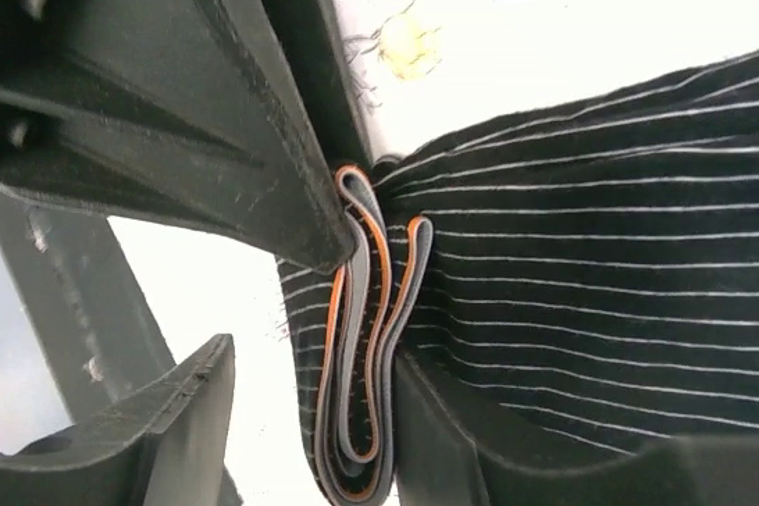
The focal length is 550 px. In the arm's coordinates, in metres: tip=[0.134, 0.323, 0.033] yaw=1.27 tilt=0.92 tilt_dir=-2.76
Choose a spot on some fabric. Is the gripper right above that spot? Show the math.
Fabric: at (590, 291)
Spot straight below the gripper: (318, 342)
Error right in the picture: about 0.066 m
Error up in the picture: about 0.024 m
Picture right, in the arm's axes = (cos(yaw), sin(yaw)) = (cos(1.27), sin(1.27)) = (0.296, 0.955)
Picture up, in the arm's axes = (-sin(yaw), cos(yaw)) = (-0.955, 0.296)
Move = error right * picture right + error up * picture up = 0.066 * (0.296, 0.955) + 0.024 * (-0.955, 0.296) = (-0.003, 0.070) m
Target = tip + move = (0.134, 0.323) + (-0.003, 0.070) = (0.131, 0.393) m
Length of the move = sqrt((-0.003)^2 + 0.070^2) = 0.070 m
Lined up (within 0.02 m)? 0.070 >= 0.02, so no
